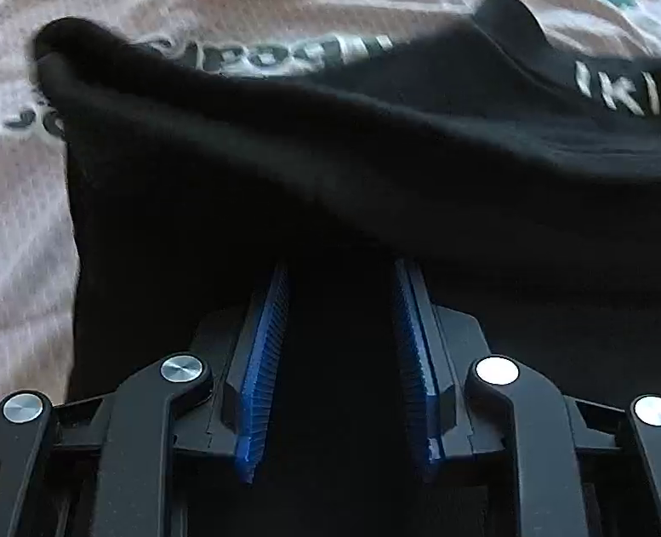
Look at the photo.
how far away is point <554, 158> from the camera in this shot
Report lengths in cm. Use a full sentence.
From the viewpoint of this photo, point <554, 158> is 12.1 cm away.

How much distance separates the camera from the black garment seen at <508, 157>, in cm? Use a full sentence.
The black garment seen at <508, 157> has a depth from the camera of 11.7 cm.

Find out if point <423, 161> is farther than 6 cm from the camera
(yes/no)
Yes.

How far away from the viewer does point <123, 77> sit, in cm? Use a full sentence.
As far as I can tell, point <123, 77> is 10.4 cm from the camera.

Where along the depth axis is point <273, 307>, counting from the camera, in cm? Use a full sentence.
Point <273, 307> lies at roughly 10.0 cm from the camera.

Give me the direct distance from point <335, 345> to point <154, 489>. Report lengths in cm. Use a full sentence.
The Euclidean distance from point <335, 345> to point <154, 489> measures 7.3 cm.

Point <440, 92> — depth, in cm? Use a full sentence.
From the lens, point <440, 92> is about 18.1 cm away.

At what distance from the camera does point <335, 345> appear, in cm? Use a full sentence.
The range from the camera to point <335, 345> is 12.8 cm.

